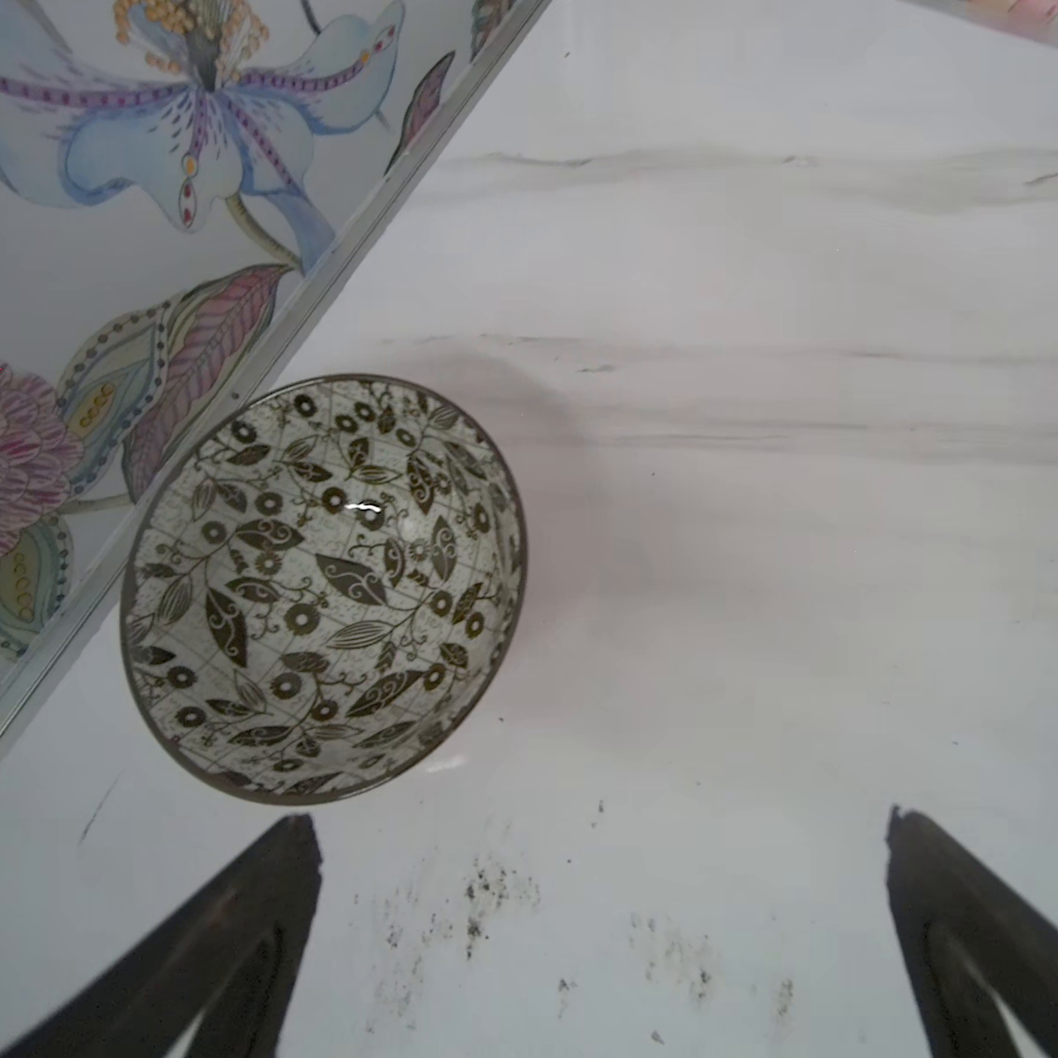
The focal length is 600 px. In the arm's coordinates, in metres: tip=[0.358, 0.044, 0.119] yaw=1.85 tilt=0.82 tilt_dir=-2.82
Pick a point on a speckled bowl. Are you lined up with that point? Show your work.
Speckled bowl: pixel (327, 556)
Spot straight below the gripper: (614, 800)
Offset right in the image ≈ -0.103 m
Offset up in the image ≈ 0.079 m
Image right, in the arm's axes = (cos(yaw), sin(yaw)) = (cos(1.85), sin(1.85)) = (-0.276, 0.961)
Image up, in the arm's axes = (-sin(yaw), cos(yaw)) = (-0.961, -0.276)
Move = offset right · image right + offset up · image up = -0.103 · (-0.276, 0.961) + 0.079 · (-0.961, -0.276) = (-0.047, -0.121) m
Goal = tip + move = (0.358, 0.044) + (-0.047, -0.121) = (0.311, -0.077) m
Length of the move = √((-0.047)² + (-0.121)²) = 0.130 m
Lined up (within 0.02 m)? 0.130 ≥ 0.02, so no
